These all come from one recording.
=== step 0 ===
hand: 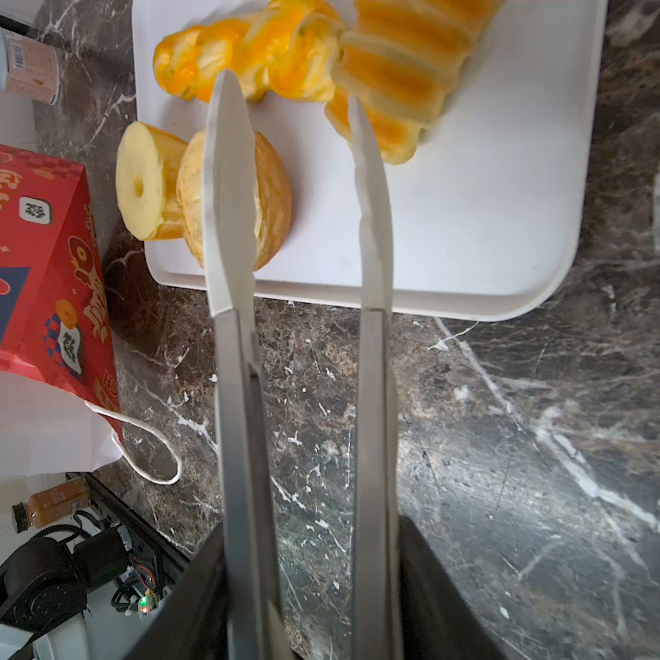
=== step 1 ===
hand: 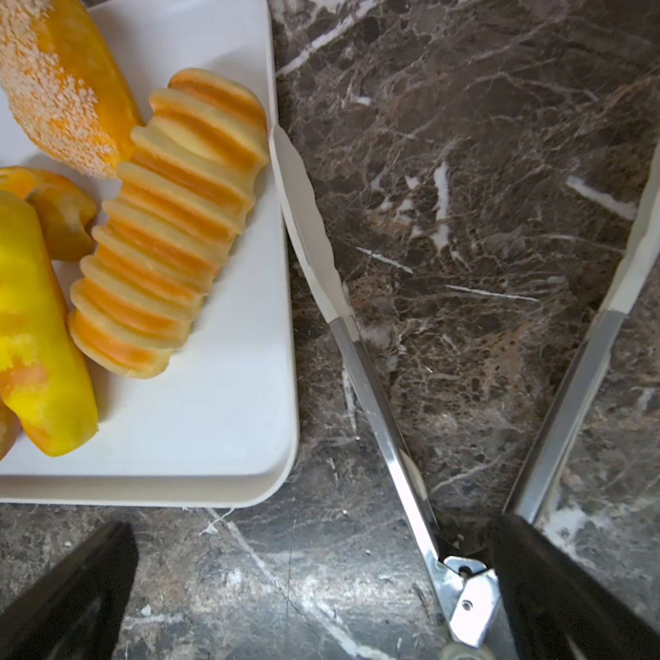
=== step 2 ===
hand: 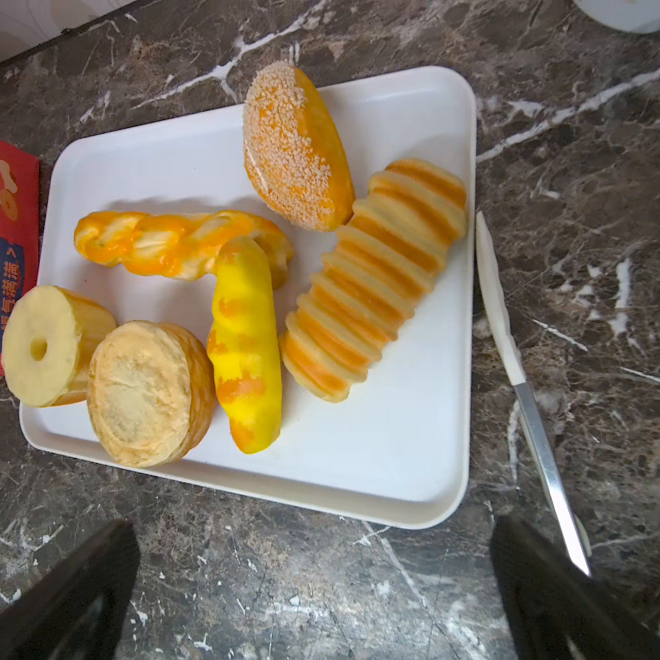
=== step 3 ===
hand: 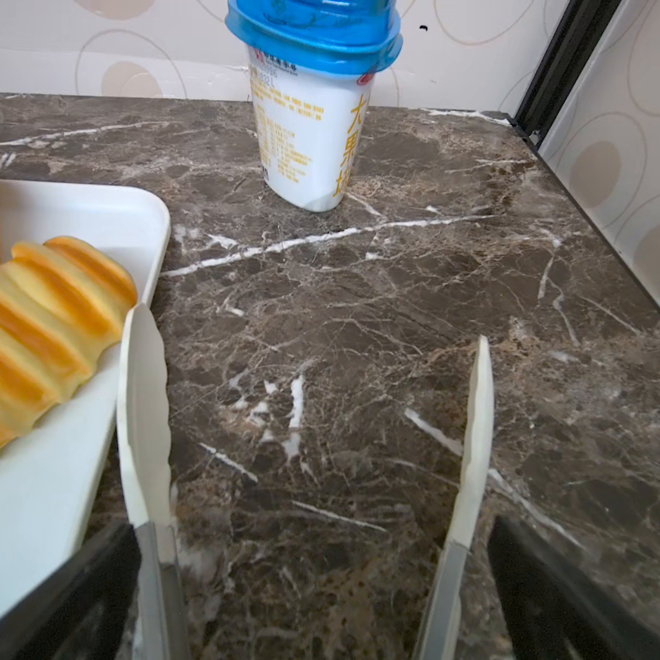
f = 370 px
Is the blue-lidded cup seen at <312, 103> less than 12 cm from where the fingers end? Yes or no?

No.

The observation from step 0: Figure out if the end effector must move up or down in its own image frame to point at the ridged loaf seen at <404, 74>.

up

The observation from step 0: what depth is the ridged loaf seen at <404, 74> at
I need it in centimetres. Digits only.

16.2

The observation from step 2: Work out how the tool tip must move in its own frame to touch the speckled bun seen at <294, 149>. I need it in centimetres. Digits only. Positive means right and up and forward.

(-1.0, +7.7, +17.8)

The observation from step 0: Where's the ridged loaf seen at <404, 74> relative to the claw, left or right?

right

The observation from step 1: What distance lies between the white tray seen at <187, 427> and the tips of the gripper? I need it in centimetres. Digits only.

13.1

